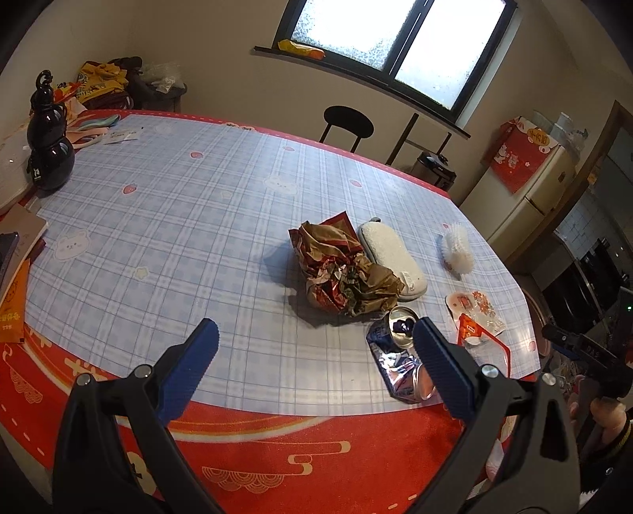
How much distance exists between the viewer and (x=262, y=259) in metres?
0.31

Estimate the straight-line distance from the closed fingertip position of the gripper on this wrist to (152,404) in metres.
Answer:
0.10

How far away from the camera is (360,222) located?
44.5 centimetres

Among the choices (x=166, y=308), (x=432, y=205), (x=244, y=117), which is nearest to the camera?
(x=166, y=308)

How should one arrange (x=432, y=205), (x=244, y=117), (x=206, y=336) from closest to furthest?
(x=206, y=336)
(x=432, y=205)
(x=244, y=117)

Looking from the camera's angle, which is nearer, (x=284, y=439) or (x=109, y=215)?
(x=284, y=439)

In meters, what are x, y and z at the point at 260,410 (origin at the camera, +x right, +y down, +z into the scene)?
(-0.053, 0.149, 0.193)

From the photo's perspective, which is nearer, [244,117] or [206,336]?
[206,336]

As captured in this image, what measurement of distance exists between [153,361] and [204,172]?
1.094 ft

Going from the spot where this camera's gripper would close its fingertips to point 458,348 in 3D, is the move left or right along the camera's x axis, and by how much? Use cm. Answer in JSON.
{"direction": "right", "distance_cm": 5.6}

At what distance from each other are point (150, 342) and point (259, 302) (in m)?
0.13

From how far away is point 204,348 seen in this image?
92mm

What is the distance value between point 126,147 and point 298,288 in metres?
0.48

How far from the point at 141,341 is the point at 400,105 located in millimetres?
1640

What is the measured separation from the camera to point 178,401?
0.206 feet

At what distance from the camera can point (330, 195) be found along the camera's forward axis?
18.62 inches

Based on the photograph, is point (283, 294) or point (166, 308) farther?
point (283, 294)

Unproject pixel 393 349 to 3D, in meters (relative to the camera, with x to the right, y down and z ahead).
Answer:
(0.094, 0.118, 0.273)

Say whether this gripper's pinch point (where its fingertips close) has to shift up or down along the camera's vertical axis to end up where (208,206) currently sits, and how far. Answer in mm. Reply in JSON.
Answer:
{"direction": "up", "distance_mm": 107}

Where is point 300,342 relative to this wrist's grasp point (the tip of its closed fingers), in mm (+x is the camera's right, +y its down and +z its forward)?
(-18, 64, 125)

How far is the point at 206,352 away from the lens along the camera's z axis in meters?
0.09

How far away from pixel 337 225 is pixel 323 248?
56 mm

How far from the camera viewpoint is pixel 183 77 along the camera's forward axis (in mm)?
901

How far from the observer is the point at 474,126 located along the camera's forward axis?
1.38 metres

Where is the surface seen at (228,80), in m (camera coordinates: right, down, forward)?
(-0.472, -0.918, 0.989)

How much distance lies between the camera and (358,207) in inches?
18.80

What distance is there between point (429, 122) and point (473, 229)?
115.8cm
